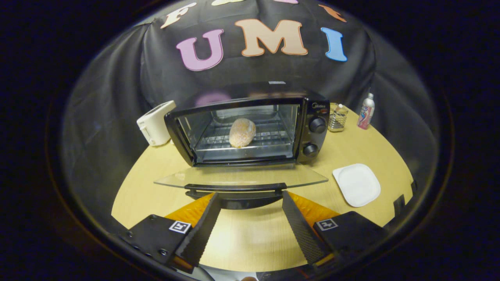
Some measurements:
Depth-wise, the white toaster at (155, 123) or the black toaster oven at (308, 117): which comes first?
the black toaster oven
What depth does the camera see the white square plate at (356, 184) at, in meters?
0.240 meters
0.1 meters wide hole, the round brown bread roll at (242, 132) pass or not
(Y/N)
Y
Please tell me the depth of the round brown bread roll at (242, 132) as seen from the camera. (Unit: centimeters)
30.0 centimeters
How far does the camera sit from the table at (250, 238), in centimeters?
19.4 centimeters
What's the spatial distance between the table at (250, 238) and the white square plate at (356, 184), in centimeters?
30.0 centimeters
